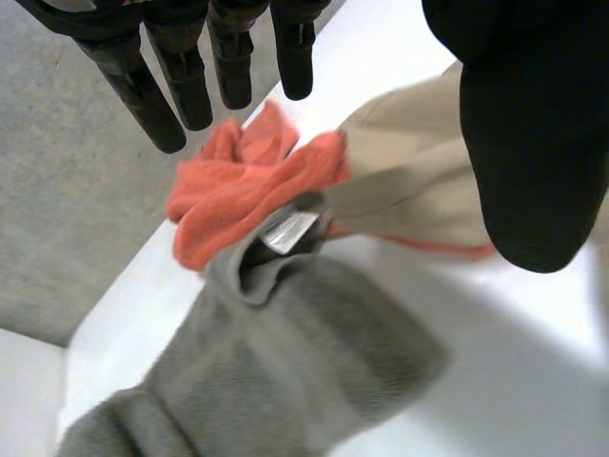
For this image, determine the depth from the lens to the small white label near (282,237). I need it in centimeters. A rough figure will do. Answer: 34
